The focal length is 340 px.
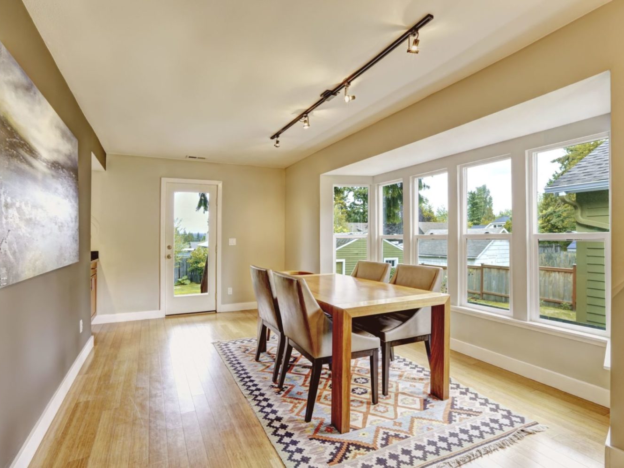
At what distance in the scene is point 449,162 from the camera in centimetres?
372

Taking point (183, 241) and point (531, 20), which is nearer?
point (531, 20)

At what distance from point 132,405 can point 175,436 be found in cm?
58

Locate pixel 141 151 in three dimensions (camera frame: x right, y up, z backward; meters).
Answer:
(-2.38, 1.14, -4.66)

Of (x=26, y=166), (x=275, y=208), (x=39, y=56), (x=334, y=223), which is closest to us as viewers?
(x=26, y=166)

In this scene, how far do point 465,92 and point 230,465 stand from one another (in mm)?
2907

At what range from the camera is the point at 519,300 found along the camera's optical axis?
9.96 ft

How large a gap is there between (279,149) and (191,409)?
3.34m

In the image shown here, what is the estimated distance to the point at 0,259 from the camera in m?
1.36

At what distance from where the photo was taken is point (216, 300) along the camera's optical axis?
5396 millimetres

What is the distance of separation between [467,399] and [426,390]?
0.29m

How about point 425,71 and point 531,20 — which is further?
point 425,71

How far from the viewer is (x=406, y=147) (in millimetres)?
3297

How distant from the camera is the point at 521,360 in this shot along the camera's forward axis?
2.94m

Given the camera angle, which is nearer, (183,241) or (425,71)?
(425,71)

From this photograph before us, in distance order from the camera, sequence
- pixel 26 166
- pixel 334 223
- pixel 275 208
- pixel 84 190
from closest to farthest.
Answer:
pixel 26 166 < pixel 84 190 < pixel 334 223 < pixel 275 208

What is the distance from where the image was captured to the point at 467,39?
2.11 metres

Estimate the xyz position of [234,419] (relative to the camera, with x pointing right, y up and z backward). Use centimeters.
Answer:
(-51, -121, -221)

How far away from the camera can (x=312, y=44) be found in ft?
6.94

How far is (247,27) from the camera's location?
6.34 ft

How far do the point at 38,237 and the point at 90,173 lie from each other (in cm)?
187

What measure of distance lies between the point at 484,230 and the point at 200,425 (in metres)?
2.99

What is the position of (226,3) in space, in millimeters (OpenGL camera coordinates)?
(-437, 1175, -1727)
